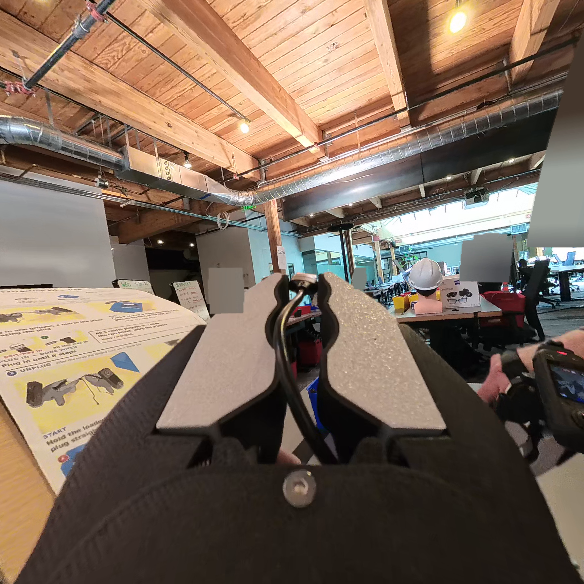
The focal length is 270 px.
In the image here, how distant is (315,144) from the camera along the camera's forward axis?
11.812 ft

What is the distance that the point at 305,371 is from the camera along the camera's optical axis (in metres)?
3.529

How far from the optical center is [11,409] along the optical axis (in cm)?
24.5

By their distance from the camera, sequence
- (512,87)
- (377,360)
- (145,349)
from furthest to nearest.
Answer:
1. (512,87)
2. (145,349)
3. (377,360)

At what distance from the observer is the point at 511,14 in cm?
269.7

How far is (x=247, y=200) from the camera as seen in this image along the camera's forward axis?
4791 mm

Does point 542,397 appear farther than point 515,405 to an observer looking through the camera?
No

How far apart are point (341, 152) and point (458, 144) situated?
5.520ft

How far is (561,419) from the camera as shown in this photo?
228mm

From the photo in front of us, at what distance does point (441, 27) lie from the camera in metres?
2.756

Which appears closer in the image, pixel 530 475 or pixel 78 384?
pixel 530 475

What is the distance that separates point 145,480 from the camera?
54mm

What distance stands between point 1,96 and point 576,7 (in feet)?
19.051

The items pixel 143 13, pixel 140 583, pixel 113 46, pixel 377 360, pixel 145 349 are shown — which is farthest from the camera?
pixel 113 46

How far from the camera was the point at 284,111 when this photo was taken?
326.5 cm

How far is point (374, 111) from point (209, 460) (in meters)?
4.849

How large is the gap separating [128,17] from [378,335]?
3.464m

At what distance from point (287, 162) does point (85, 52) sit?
9.284 feet

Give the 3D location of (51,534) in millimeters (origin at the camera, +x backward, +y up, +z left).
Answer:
(-47, -42, 41)

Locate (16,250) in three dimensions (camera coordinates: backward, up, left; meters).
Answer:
(-3.522, 0.501, 3.377)

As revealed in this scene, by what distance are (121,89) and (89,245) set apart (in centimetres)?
227.8

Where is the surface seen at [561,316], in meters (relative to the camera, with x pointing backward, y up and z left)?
(-4.309, -0.404, -4.441)

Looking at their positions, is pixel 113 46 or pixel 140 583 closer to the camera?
pixel 140 583
